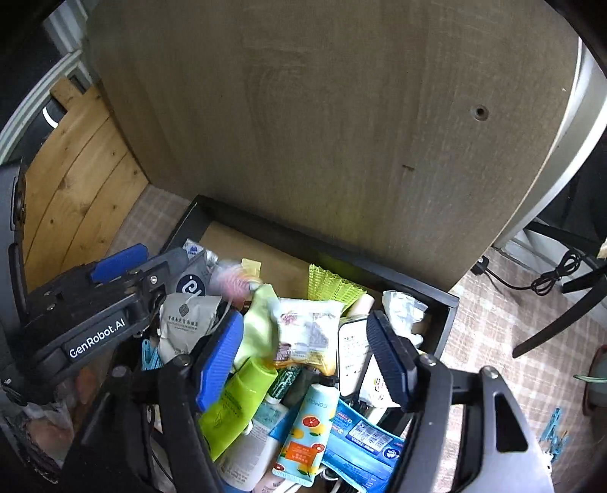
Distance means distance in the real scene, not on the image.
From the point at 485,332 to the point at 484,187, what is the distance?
19.8cm

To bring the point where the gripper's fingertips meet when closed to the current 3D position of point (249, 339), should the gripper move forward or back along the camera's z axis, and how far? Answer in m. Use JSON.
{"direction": "forward", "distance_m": 0.043}

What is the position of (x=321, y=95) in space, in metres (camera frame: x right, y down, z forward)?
(0.010, -0.101, 0.126)

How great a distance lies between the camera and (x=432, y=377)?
0.204ft

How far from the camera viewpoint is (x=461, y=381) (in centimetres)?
6.2

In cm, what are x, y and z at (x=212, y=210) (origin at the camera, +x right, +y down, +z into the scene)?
(-12.6, -5.7, 29.7)

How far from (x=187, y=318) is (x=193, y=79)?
23.1 cm

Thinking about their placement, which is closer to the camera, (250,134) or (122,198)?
(250,134)

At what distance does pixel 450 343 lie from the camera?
0.707 ft

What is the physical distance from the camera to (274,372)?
16.5cm

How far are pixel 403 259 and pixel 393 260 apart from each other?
11 millimetres

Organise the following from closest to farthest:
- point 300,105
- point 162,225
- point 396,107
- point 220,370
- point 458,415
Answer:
point 220,370 < point 396,107 < point 300,105 < point 458,415 < point 162,225

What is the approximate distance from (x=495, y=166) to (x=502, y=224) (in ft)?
0.156

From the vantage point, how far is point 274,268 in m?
0.277

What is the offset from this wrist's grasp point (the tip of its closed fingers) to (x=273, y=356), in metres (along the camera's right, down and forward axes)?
(-0.026, 0.046, 0.042)

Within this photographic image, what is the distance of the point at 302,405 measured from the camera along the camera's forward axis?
0.158 metres

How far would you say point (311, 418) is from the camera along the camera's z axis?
147 millimetres

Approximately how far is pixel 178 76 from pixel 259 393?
295 millimetres

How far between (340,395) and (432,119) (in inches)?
8.00

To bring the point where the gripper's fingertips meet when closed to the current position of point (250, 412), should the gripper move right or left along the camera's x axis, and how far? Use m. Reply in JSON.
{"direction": "left", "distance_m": 0.045}

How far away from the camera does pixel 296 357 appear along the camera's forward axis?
0.558ft

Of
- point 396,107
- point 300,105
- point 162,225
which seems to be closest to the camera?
point 396,107

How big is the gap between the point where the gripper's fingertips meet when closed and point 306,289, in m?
0.132

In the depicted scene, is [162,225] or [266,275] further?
[162,225]

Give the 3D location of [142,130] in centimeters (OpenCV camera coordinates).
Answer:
(-26.1, -19.4, 26.9)

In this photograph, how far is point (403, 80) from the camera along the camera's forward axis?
0.094 m
